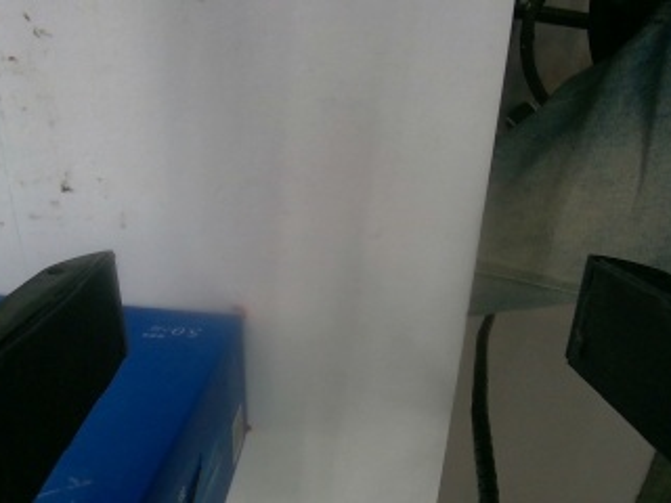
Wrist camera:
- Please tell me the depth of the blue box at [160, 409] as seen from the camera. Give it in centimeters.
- 20.7 cm
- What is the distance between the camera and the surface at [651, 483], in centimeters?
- 118.3 cm
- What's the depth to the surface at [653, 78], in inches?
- 14.5 in
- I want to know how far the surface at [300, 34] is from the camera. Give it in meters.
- 0.241 m
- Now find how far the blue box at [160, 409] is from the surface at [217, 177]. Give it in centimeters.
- 13.4 cm
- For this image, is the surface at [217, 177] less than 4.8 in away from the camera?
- No
